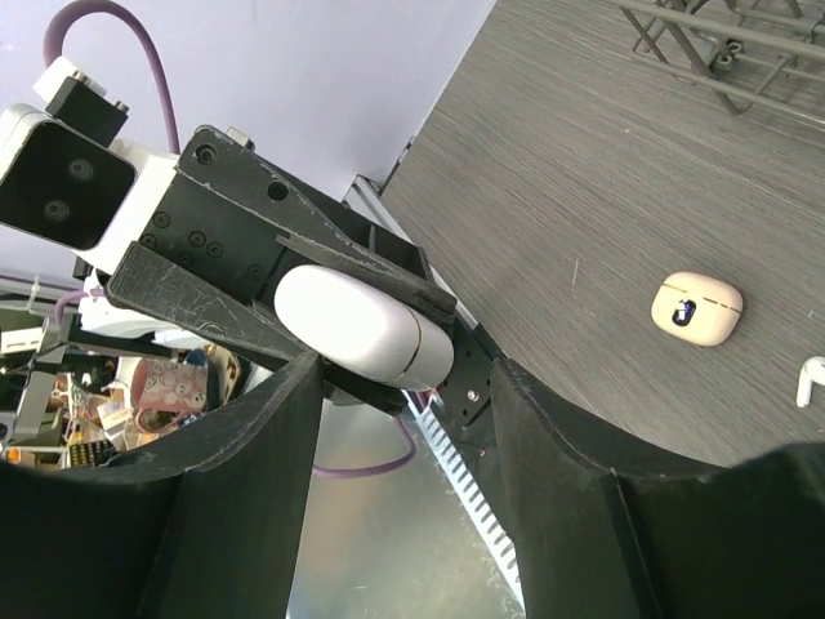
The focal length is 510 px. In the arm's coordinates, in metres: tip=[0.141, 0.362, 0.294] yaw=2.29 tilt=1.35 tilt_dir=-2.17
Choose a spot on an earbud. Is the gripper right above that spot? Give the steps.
Earbud: at (803, 396)
Where the gripper would land: (405, 369)
Offset right in the picture ~ 0.046 m
Offset up in the picture ~ 0.021 m (as if seen from straight overhead; perspective puts the point's pixel below the landing spot)
Picture right, in the arm's axes = (cos(yaw), sin(yaw)) = (cos(2.29), sin(2.29)) = (-0.659, 0.752)
Picture up, in the arm's axes = (-sin(yaw), cos(yaw)) = (-0.752, -0.659)
Move = offset right * picture right + offset up * picture up = 0.046 * (-0.659, 0.752) + 0.021 * (-0.752, -0.659) = (-0.046, 0.021) m
New position = tip + move = (0.141, 0.362) + (-0.046, 0.021) = (0.095, 0.383) m
Distance to move = sqrt((-0.046)**2 + 0.021**2) = 0.051 m
Lined up (within 0.02 m)? 0.051 >= 0.02, so no
